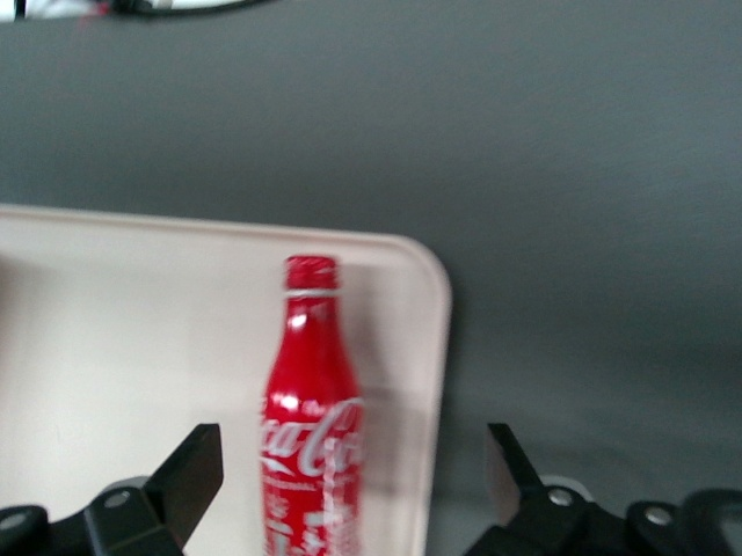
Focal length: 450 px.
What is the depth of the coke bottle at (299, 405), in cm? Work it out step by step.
Actual size ≈ 4.8 cm
Endpoints: (264, 404), (363, 407)
Size in pixels = √((363 − 264)² + (407 − 404)²) = 99 px
Depth = focal length × actual size ÷ size in pixels = 450 × 4.8 ÷ 99 = 21.8 cm
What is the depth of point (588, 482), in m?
0.231
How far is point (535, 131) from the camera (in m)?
0.247
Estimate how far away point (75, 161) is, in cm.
30.6
